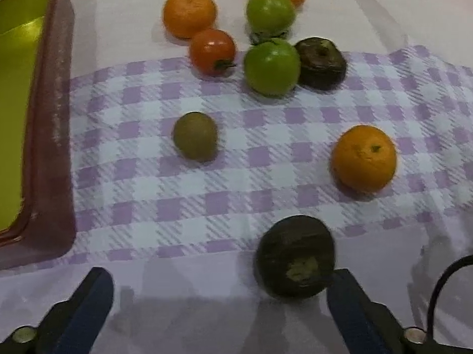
Operator: To grasp the small brownish fruit seen at 195,136, what opening width is needed?
Robot: 1.0in
Operator: At what distance from the camera does the open maroon tin appear?
Robot: 5.9in
Operator: When you look at this photo, can you tell me which of the two, the small brownish fruit seen at 195,136 or the dark round fruit seen at 296,255, is positioned farther away from the camera that took it?
Robot: the small brownish fruit
